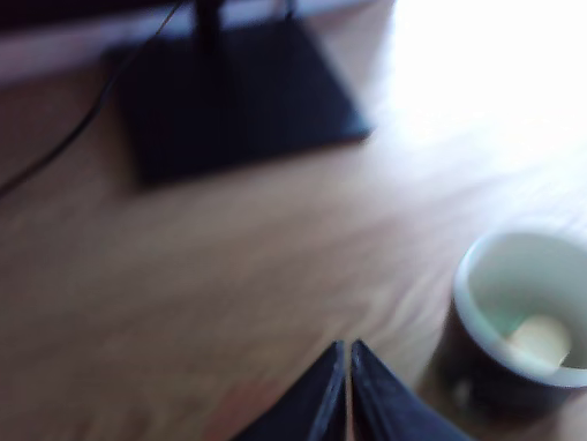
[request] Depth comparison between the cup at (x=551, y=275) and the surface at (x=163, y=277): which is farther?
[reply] surface at (x=163, y=277)
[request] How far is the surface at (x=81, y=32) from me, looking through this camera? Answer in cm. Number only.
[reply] 49.5
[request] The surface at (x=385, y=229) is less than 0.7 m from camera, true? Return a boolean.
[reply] true
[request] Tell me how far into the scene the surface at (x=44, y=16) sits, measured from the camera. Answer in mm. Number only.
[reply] 363
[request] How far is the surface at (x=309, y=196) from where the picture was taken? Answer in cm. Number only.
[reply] 36.6
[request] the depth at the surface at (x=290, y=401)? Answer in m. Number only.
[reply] 0.097
